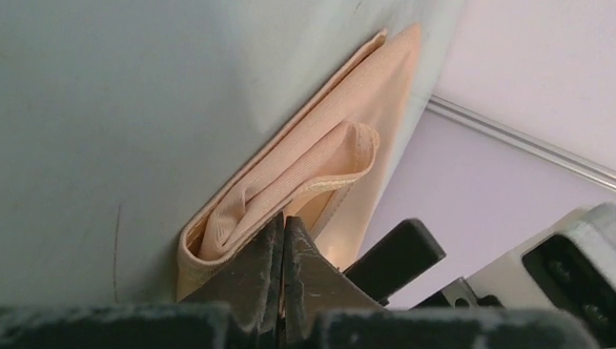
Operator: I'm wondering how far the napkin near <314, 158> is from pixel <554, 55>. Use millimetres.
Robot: It's about 620mm.
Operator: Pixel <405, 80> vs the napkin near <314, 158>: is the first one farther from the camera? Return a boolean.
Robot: True
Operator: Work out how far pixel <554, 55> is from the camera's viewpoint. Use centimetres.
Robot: Roughly 63.6cm.
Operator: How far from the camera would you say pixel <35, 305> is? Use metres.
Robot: Maybe 0.063m.
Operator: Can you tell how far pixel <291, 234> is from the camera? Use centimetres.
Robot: Looks like 11.9cm.
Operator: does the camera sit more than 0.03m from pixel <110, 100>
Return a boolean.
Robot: True
